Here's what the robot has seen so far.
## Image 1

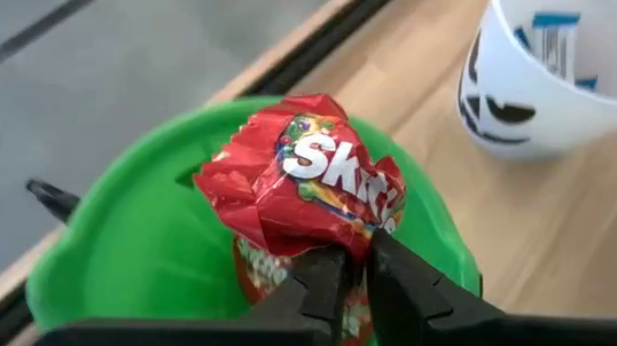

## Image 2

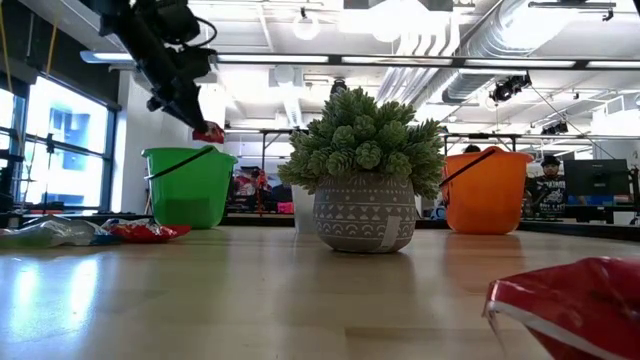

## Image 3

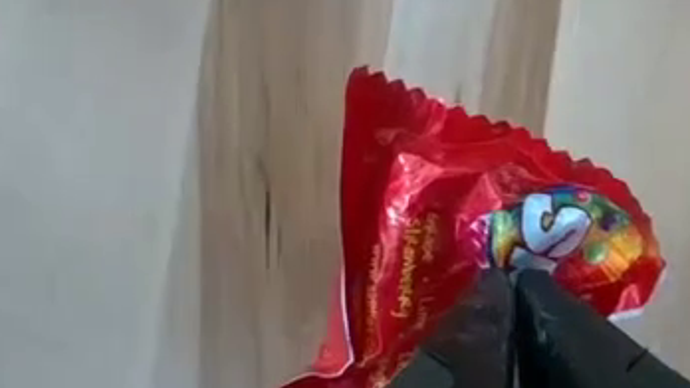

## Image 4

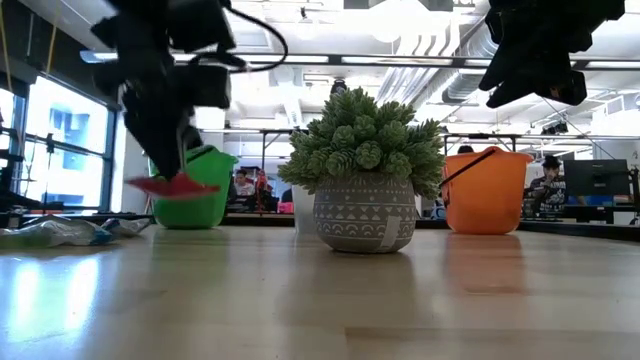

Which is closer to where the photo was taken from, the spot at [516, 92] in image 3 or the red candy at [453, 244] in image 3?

the red candy at [453, 244] in image 3

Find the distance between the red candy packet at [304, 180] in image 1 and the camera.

9.8 cm

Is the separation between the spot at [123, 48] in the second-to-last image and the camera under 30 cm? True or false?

true

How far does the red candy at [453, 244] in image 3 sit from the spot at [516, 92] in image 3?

6.9 cm

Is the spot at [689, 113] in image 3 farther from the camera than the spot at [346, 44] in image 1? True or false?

false

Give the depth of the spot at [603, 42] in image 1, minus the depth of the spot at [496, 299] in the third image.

19.9 cm

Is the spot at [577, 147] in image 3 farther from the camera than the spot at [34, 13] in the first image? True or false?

false

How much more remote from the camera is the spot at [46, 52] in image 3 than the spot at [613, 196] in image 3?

5.2 cm

